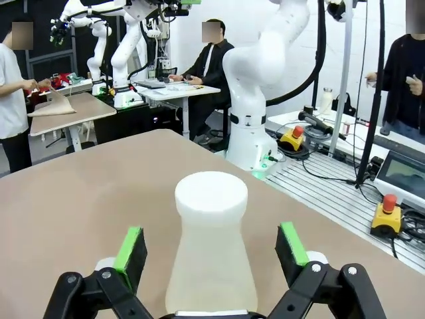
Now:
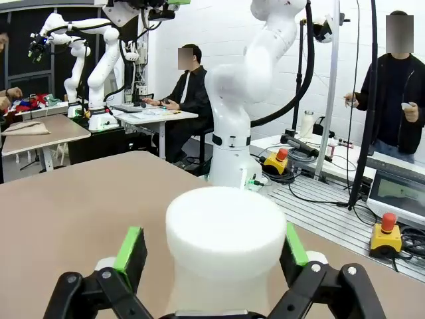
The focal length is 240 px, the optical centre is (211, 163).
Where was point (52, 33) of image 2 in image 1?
[72, 18]
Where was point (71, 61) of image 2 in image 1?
[93, 40]
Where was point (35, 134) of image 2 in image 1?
[61, 114]
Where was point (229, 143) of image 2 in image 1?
[245, 122]
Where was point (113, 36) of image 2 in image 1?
[134, 17]
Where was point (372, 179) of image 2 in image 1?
[383, 159]
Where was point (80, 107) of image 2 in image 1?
[104, 84]
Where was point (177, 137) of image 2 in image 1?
[200, 111]
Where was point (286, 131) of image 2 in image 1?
[304, 107]
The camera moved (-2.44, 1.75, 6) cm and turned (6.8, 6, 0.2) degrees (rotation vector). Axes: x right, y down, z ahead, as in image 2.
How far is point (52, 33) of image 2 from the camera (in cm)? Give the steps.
Same point in image 1: (72, 18)
Lens distortion: too large to triangulate
Depth ~ 124.0 cm
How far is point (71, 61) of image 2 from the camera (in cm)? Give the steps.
Same point in image 1: (93, 40)
Lens distortion: too large to triangulate
Depth ~ 379.1 cm
